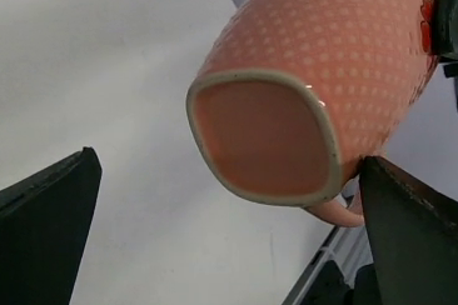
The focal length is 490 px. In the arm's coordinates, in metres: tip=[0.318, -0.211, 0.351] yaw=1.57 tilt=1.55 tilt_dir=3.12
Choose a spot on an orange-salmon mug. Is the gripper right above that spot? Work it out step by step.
Orange-salmon mug: pixel (319, 64)
Going straight down, the gripper lands at: (227, 163)
Gap right in the picture ~ -0.006 m (measured in the arm's xy plane; from this camera angle, the point appears right of the landing spot)
Gap up in the picture ~ 0.011 m
Picture right, in the arm's axes = (cos(yaw), sin(yaw)) = (cos(1.57), sin(1.57)) = (0.001, 1.000)
Picture up, in the arm's axes = (-sin(yaw), cos(yaw)) = (-1.000, 0.001)
Move = gap right * picture right + gap up * picture up = -0.006 * (0.001, 1.000) + 0.011 * (-1.000, 0.001) = (-0.011, -0.006) m
Goal = tip + move = (0.318, -0.211) + (-0.011, -0.006) = (0.307, -0.217) m
Distance to move = sqrt((-0.011)**2 + (-0.006)**2) = 0.013 m
Lined up (within 0.02 m)? 0.013 < 0.02, so yes
